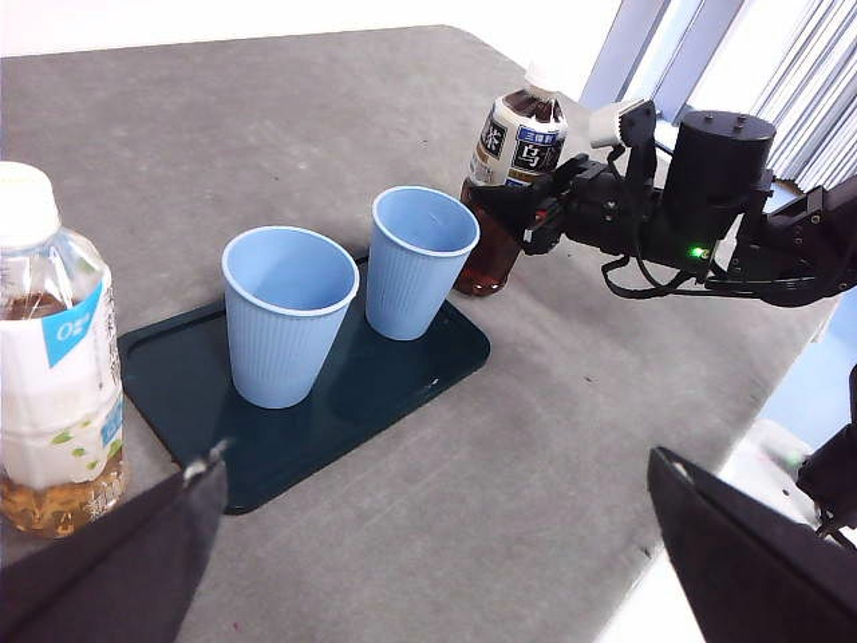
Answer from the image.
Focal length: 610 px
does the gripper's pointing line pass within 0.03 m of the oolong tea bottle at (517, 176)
no
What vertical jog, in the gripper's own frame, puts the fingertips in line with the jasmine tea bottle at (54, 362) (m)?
0.030 m down
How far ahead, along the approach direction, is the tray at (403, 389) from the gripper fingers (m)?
around 0.328 m
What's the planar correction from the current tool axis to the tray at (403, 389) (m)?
0.029 m left, 0.148 m down
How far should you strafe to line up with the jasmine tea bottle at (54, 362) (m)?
0.156 m left
